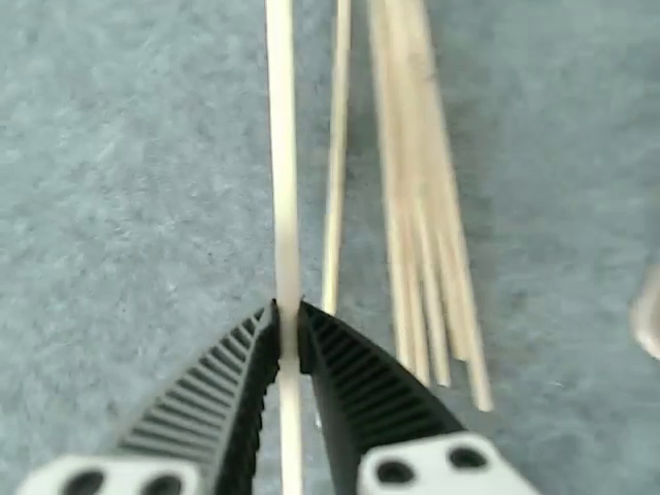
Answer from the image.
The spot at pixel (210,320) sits 22.1 cm from the camera.
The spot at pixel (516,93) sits 20.6 cm from the camera.
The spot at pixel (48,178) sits 23.0 cm from the camera.
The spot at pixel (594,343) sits 20.3 cm from the camera.
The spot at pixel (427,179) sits 21.0 cm from the camera.
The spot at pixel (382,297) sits 21.3 cm from the camera.
